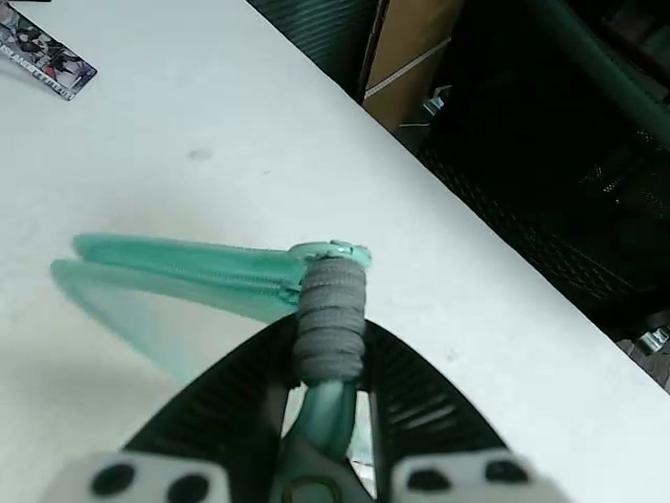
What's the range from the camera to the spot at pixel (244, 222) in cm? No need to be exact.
45 centimeters
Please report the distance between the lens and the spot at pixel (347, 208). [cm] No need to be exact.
50 centimeters
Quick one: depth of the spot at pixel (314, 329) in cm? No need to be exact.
12 centimeters
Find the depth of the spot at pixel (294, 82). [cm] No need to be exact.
56 centimeters
